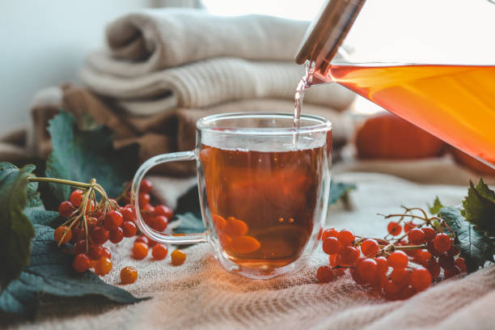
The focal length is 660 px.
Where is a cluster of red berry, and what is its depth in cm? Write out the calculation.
Pixel: (394, 256)
Edge pixels: (318, 269), (459, 251)
Apparent size = √((459 - 318)² + (269 - 251)²) = 142 px
Real size ≈ 9.0 cm
Depth = focal length × real size / apparent size = 660 × 9.0 / 142 = 41.8 cm
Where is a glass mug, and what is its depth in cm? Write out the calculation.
Pixel: (255, 190)
Edge pixels: (189, 243), (320, 117)
Apparent size = √((320 - 189)² + (243 - 117)²) = 182 px
Real size ≈ 11.6 cm
Depth = focal length × real size / apparent size = 660 × 11.6 / 182 = 42.1 cm
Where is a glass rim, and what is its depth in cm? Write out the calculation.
Pixel: (262, 131)
Edge pixels: (196, 123), (332, 124)
Apparent size = √((332 - 196)² + (124 - 123)²) = 136 px
Real size ≈ 8.6 cm
Depth = focal length × real size / apparent size = 660 × 8.6 / 136 = 41.7 cm
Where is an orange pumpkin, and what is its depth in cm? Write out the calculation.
Pixel: (395, 139)
Edge pixels: (356, 134), (443, 145)
Apparent size = √((443 - 356)² + (145 - 134)²) = 88 px
Real size ≈ 10.0 cm
Depth = focal length × real size / apparent size = 660 × 10.0 / 88 = 75.0 cm
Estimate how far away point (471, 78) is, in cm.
40.7
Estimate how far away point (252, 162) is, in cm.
41.1
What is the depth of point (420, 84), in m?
0.415
